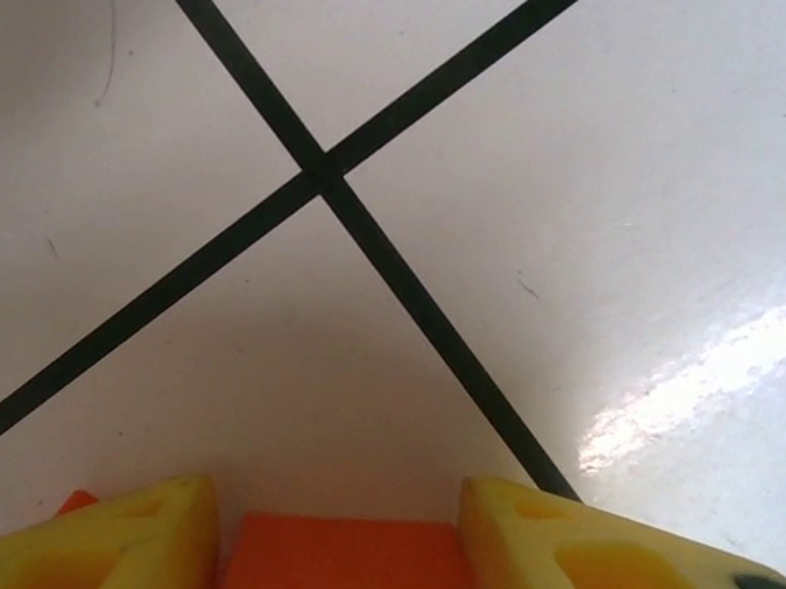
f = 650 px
What depth would a depth sensor at the camera report for the orange brick? Measure in cm. Answer: 8.5
